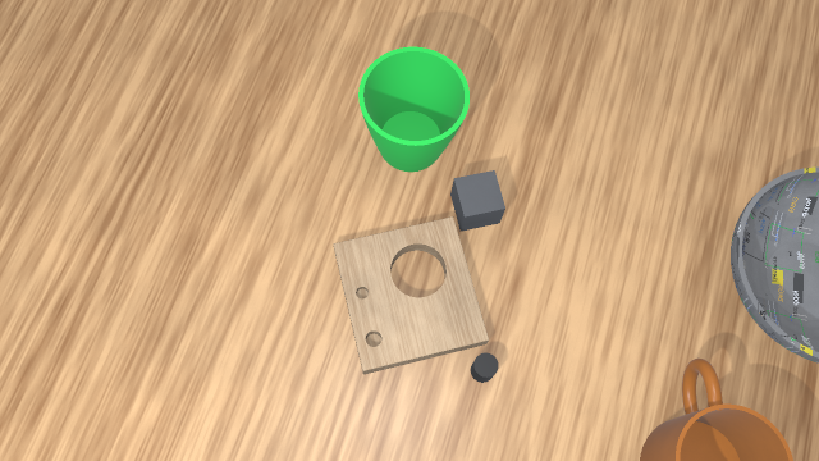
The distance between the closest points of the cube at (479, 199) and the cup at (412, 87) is 23 millimeters.
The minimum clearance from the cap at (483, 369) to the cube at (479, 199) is 105 millimeters.
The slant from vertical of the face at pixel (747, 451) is 0°.
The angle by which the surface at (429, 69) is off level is 81°.
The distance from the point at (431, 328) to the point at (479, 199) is 108 millimeters.
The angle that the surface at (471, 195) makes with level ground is 0°.
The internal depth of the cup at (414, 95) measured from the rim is 73 millimeters.
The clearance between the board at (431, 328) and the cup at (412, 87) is 47 millimeters.
